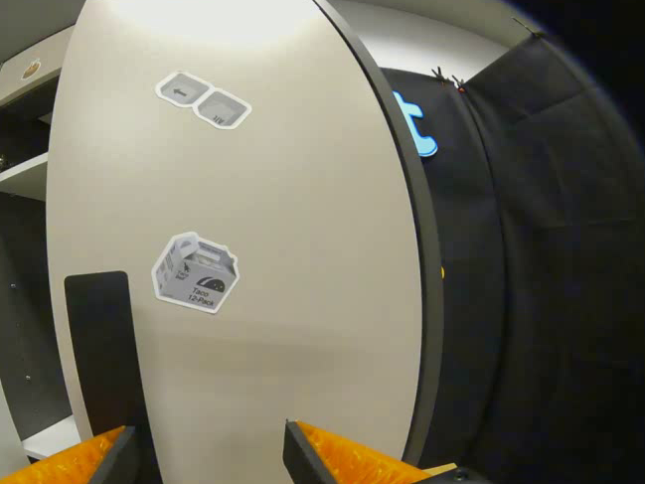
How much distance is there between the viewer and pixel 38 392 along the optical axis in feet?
0.922

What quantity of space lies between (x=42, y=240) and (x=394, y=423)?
0.559 meters

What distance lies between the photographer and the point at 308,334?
210mm

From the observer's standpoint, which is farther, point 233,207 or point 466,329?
point 466,329

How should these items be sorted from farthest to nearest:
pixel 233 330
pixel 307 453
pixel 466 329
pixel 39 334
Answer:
pixel 466 329 → pixel 39 334 → pixel 233 330 → pixel 307 453

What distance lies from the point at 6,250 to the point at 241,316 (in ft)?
1.281

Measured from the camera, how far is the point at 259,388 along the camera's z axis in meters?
0.196

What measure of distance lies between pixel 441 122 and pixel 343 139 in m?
1.009

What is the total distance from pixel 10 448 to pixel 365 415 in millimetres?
456

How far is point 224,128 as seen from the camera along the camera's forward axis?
215 mm

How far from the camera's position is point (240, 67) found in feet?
0.752

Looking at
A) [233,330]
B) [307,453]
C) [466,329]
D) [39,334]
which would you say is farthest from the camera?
[466,329]

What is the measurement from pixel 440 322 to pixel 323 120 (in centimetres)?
19.1

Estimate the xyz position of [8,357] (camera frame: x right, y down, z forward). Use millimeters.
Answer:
(-408, 169, 243)

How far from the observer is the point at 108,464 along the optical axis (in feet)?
0.236

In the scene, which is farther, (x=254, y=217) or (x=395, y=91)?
(x=395, y=91)

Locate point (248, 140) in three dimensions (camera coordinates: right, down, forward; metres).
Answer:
(-0.047, -0.084, 0.219)

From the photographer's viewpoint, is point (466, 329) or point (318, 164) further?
point (466, 329)

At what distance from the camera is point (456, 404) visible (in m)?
0.891

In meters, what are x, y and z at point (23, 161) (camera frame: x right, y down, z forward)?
(-0.435, -0.174, 0.322)

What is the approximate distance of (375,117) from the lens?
0.816 feet

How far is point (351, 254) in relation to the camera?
8.86 inches

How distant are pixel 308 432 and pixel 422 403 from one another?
13.7 centimetres
